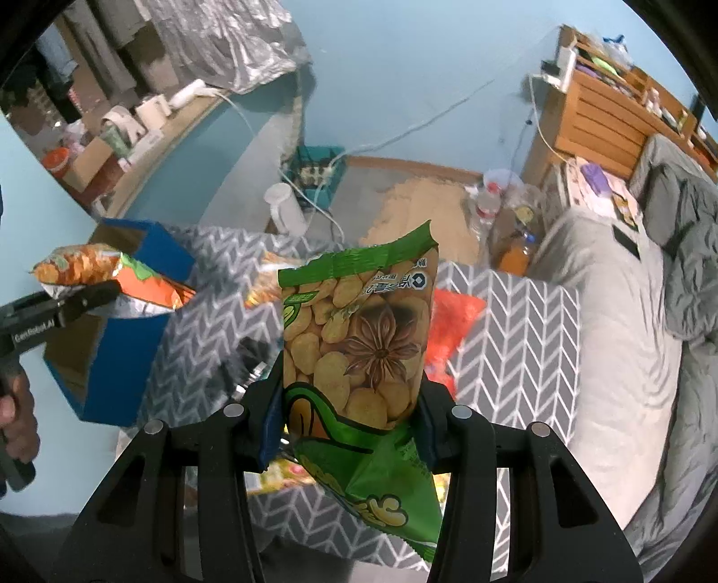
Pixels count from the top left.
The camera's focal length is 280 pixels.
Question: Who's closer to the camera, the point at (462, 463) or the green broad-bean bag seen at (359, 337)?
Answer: It's the point at (462, 463).

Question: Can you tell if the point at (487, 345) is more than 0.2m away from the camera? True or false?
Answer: true

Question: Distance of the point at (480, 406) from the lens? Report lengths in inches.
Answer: Estimated at 10.2in.

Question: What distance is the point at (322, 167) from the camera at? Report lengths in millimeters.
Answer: 1319mm from the camera.

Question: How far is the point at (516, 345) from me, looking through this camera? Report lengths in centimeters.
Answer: 28.0cm, roughly.

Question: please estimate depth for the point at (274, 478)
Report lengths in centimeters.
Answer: Its depth is about 20.3cm.

